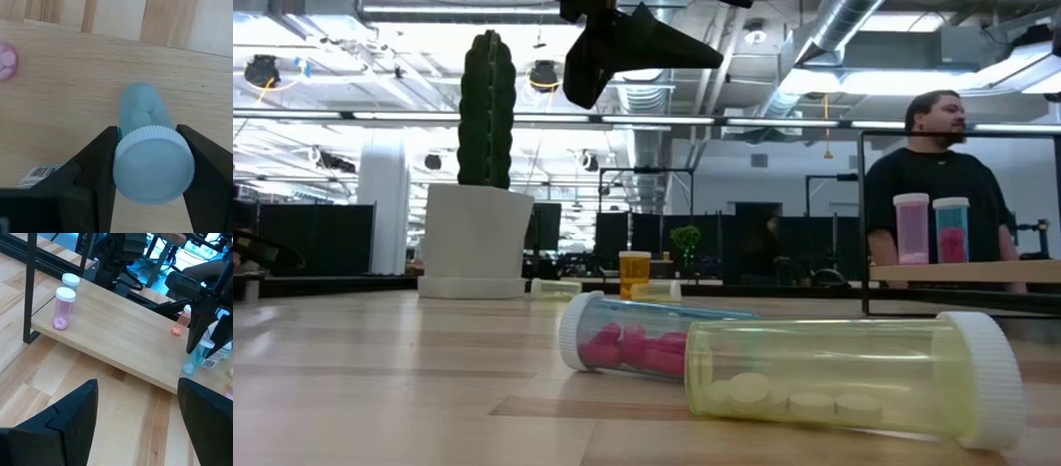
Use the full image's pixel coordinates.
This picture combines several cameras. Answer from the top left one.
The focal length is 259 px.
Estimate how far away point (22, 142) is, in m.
0.15
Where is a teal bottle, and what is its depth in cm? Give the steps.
Pixel: (149, 148)
Edge pixels: (119, 141), (190, 148)
Size in pixels = √((190 − 119)² + (148 − 141)²) = 71 px
Real size ≈ 2.2 cm
Distance = focal length × real size ÷ size in pixels = 259 × 2.2 ÷ 71 = 8.0 cm
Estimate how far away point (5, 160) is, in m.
0.15
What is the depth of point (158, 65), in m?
0.15
